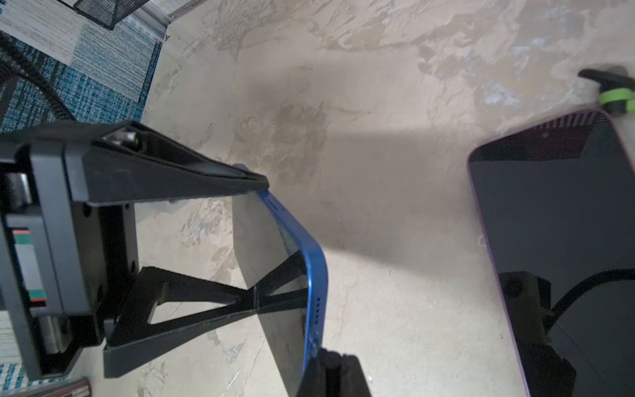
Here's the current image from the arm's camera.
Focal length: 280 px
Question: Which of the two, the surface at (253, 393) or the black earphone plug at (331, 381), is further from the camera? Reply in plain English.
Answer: The farther one is the surface at (253, 393).

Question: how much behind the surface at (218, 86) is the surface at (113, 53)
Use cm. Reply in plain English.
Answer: Just about 16.6 centimeters.

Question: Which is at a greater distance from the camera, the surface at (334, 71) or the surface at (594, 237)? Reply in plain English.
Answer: I'd go with the surface at (334, 71).

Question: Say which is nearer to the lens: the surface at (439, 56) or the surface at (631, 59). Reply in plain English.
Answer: The closer one is the surface at (631, 59).

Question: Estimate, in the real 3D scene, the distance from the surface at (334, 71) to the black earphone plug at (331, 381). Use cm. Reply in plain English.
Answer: They're about 26.4 centimeters apart.

